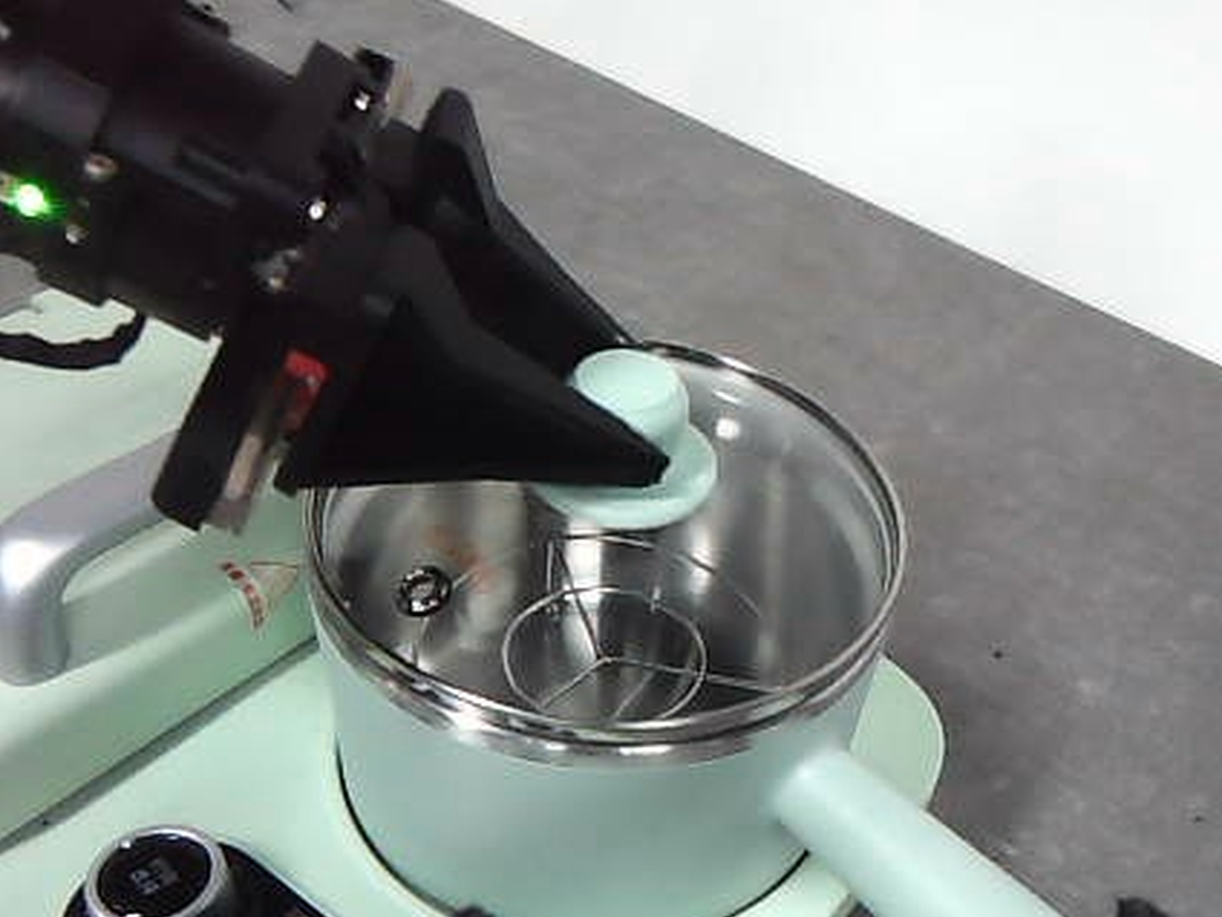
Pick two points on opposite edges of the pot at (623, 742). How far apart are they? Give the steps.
Physical size ≈ 14.2 cm
Edge pixels: (392, 869), (873, 673)
Size in pixels = √((873 − 392)² + (869 − 673)²) = 519 px
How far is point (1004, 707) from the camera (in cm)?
51.9
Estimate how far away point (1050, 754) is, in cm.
50.5
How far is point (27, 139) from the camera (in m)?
0.244
